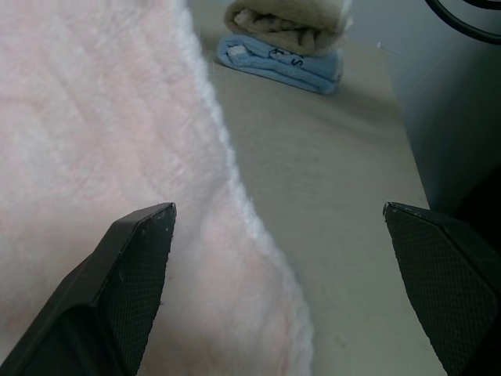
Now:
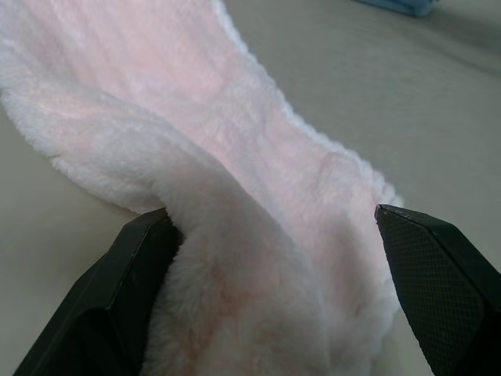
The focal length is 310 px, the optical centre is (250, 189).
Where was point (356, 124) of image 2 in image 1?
[272, 216]
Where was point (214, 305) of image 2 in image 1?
out of view
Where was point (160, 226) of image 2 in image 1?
on the gripper
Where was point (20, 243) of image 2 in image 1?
out of view
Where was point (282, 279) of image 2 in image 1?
out of view
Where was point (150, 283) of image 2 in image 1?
on the gripper
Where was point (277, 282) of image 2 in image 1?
out of view
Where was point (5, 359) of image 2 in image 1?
out of view
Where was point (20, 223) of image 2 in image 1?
out of view
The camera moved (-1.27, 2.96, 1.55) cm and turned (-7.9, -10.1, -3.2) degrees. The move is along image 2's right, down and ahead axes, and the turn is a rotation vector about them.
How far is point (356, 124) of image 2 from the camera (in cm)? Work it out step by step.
Match in image 1: (272, 216)
Lens distortion: small
With the camera's turn undone = (272, 216) rotated by (7.9, 10.1, 3.2) degrees = (328, 176)
Shift in y = 176 − 124 = 52 px
Pixels from centre = 176 − 189 = -13 px
Depth = (focal length × move down − pixels from centre × move ahead) ÷ shift = (310 × 2.96 − (-13) × 1.55) ÷ 52 = (917.6 − (-20.15)) ÷ 52 = 937.75 ÷ 52 = 18.0 cm
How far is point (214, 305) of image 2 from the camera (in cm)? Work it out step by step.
Match in image 1: out of view, so can't triangulate
Depth ≈ 7.5 cm
